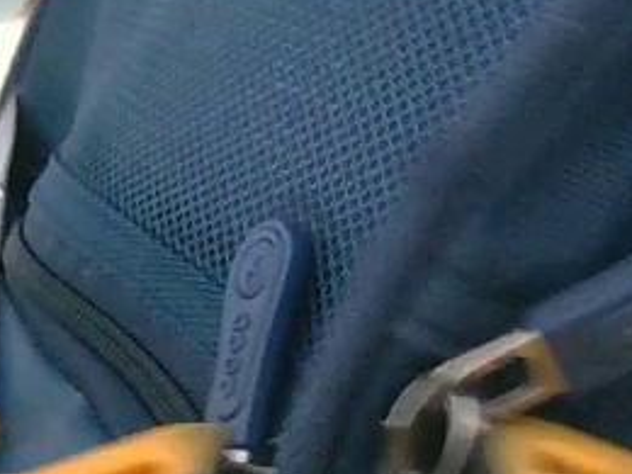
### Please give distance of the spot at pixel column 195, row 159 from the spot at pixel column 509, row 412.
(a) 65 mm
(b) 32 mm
(a) 65 mm

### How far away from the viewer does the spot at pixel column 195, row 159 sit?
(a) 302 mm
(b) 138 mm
(b) 138 mm

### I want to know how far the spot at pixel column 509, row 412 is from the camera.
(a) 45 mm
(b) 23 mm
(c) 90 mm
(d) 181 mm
(c) 90 mm

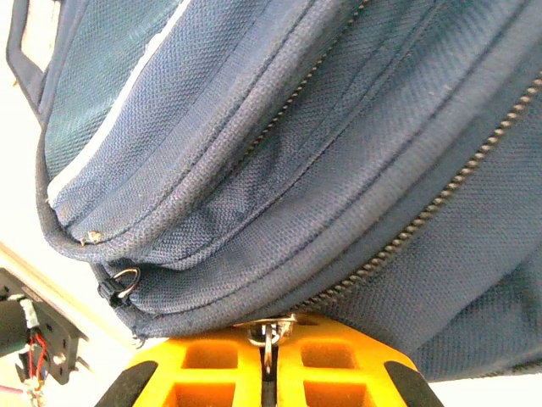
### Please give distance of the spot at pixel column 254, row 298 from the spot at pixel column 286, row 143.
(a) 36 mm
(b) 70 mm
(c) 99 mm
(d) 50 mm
(a) 36 mm

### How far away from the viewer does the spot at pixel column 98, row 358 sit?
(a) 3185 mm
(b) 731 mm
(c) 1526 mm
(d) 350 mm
(d) 350 mm

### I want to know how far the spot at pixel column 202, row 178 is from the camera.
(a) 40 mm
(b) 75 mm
(b) 75 mm

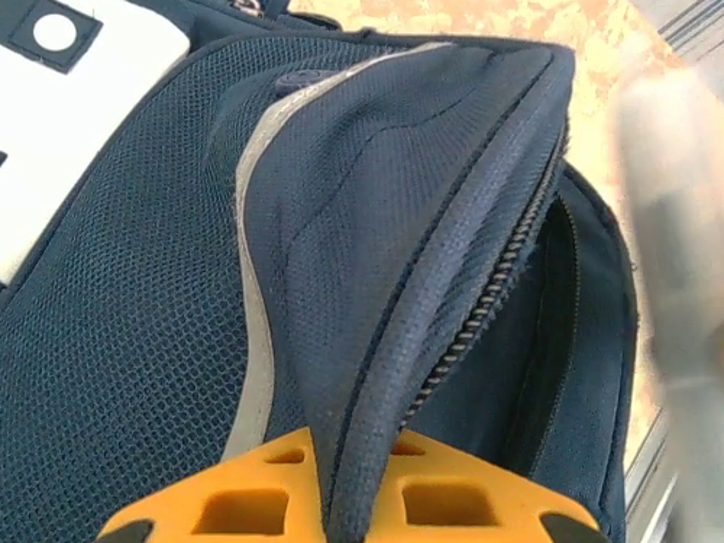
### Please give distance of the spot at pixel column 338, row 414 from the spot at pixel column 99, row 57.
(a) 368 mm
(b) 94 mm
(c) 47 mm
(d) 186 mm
(d) 186 mm

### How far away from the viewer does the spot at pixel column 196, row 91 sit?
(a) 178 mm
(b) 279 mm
(a) 178 mm

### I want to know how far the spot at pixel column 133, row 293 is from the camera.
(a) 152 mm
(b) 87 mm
(a) 152 mm

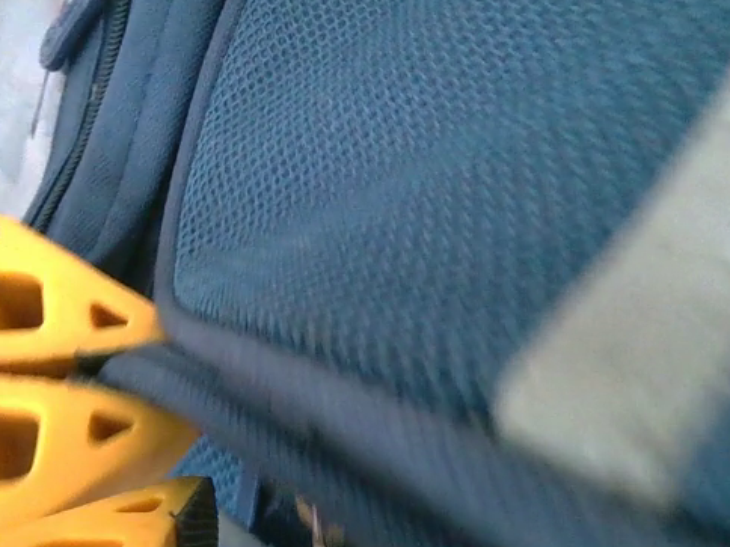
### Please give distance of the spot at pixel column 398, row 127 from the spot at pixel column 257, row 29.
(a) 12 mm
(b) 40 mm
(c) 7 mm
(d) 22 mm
(b) 40 mm

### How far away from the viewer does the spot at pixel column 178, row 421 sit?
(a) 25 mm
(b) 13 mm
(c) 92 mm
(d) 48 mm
(c) 92 mm

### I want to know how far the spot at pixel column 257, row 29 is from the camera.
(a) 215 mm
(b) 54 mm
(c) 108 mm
(c) 108 mm

